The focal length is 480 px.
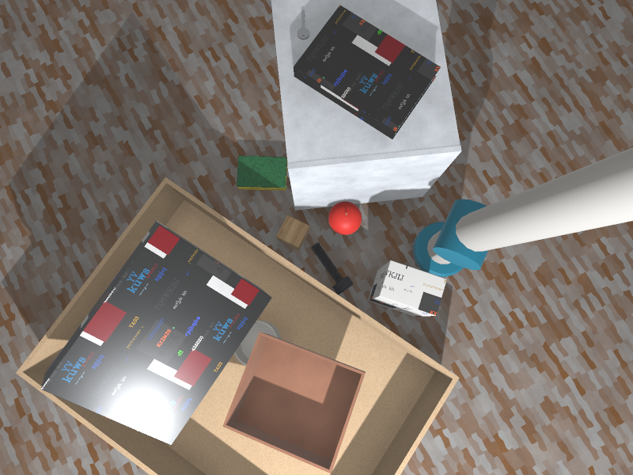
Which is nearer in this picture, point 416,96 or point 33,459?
point 416,96

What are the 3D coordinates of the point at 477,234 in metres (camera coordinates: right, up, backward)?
(0.222, 0.004, -0.660)

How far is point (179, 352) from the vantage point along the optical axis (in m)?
0.741

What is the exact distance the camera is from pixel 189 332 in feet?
2.435

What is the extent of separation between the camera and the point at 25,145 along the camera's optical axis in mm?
971

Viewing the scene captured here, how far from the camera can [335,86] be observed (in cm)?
68.4

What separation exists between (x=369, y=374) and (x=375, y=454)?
0.139m

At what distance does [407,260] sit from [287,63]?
0.432 m

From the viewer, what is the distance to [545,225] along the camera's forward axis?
1.676 feet

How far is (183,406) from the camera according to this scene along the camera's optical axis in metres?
0.758

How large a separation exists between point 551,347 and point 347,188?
1.616ft

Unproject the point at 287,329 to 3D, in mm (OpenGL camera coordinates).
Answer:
(-55, -174, -905)

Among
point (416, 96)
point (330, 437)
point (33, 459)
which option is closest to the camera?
point (416, 96)

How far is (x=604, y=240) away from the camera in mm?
939

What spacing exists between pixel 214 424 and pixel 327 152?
0.539 metres

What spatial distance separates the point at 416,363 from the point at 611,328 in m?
0.379

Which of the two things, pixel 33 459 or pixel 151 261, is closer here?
pixel 151 261

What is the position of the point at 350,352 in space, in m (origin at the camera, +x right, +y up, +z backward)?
(0.063, -0.216, -0.898)

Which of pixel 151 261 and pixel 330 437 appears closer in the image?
pixel 151 261

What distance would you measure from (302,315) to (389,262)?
0.229m

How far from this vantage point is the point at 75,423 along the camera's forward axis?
2.882 feet

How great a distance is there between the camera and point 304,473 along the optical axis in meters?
0.862

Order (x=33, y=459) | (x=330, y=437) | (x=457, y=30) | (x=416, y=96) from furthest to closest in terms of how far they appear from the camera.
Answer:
(x=457, y=30) > (x=33, y=459) > (x=330, y=437) > (x=416, y=96)
